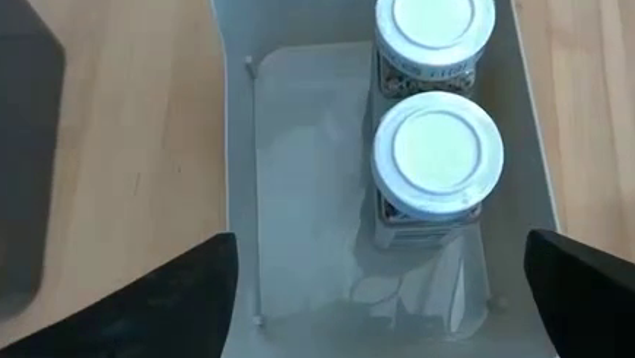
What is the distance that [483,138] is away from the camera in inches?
6.33

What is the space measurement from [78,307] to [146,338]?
0.230 meters

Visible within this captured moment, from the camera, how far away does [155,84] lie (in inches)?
11.76

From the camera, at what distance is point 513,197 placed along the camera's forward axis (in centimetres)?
21.4

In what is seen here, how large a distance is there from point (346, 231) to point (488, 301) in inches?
3.33

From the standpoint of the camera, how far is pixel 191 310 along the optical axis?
82mm

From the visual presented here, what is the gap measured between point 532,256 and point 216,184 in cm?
20.6

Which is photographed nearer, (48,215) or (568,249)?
(568,249)

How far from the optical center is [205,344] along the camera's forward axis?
8.8cm

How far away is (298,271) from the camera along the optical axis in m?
0.262

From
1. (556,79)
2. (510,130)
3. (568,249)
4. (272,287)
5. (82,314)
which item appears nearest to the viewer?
(82,314)

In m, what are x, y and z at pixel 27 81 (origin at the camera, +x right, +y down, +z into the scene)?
(-0.158, -0.053, 0.262)

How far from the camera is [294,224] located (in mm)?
269

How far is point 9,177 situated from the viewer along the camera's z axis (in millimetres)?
244

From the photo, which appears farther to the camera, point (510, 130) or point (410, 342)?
point (410, 342)

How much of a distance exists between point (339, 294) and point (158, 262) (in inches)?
4.04

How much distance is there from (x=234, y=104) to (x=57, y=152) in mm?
124

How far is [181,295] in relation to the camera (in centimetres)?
7.7

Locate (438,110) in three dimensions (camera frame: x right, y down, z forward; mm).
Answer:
(42, -24, 165)

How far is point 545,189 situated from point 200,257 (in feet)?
0.481

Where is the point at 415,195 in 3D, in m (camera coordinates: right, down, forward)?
(0.033, 0.005, 0.158)

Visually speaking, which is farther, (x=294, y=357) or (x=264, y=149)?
(x=264, y=149)

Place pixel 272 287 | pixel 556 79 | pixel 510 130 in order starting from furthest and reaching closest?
pixel 556 79, pixel 272 287, pixel 510 130
